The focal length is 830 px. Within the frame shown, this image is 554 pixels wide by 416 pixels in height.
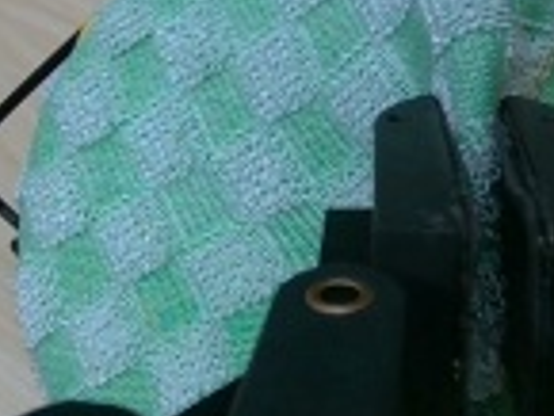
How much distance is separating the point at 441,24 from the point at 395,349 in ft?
0.194

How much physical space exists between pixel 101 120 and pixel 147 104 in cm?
1.1

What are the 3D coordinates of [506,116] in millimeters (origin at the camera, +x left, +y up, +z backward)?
(-29, 11, -101)

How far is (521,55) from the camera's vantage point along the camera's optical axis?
11.4cm

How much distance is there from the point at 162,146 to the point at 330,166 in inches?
1.35

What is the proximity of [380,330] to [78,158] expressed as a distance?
0.098 meters

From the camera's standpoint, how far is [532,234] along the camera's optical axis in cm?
7.8

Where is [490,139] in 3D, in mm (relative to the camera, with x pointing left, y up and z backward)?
(-27, 9, -102)

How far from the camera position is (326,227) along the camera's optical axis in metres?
0.092

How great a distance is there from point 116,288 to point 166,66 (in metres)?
0.038

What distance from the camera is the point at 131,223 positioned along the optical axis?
0.141 metres

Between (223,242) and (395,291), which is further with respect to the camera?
(223,242)

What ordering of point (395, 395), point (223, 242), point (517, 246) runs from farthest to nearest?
point (223, 242)
point (517, 246)
point (395, 395)

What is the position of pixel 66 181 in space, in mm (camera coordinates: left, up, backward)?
(36, 5, -154)

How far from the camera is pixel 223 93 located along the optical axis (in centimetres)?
13.7

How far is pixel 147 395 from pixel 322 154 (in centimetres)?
4.3

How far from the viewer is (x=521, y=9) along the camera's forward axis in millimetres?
112

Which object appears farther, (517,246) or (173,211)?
(173,211)

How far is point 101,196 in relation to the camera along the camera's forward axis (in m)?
0.147

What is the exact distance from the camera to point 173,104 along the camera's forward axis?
143 mm

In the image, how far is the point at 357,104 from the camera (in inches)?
4.77

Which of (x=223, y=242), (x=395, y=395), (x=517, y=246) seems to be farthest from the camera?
(x=223, y=242)
